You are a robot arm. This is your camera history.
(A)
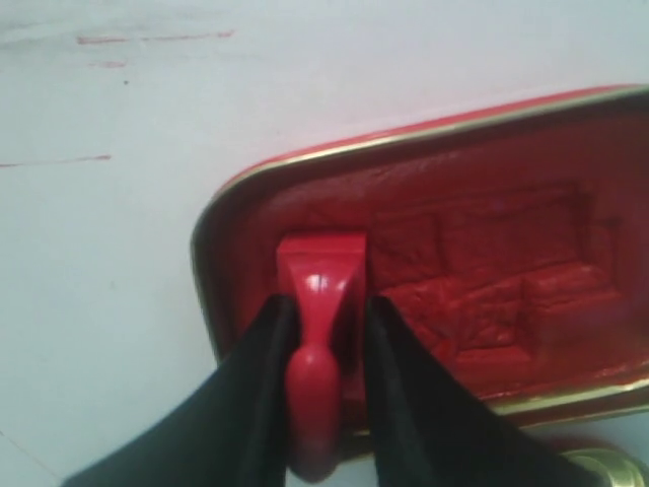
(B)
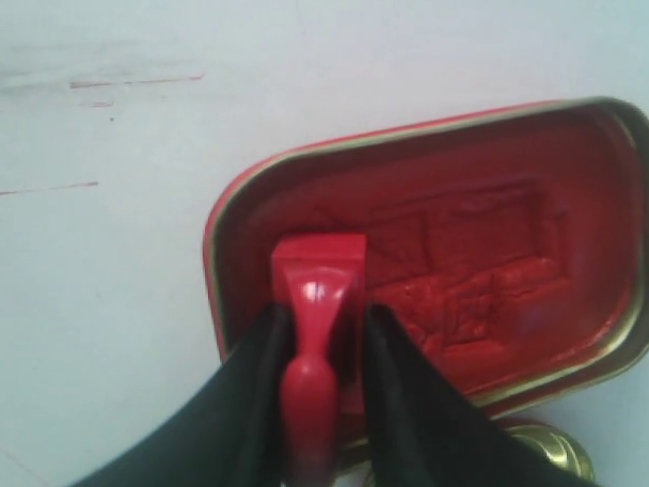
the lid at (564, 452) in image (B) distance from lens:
18.8 centimetres
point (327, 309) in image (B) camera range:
10.8 centimetres
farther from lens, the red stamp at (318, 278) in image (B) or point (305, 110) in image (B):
point (305, 110) in image (B)
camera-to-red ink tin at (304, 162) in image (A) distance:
12.5 centimetres
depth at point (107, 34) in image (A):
12.7 centimetres
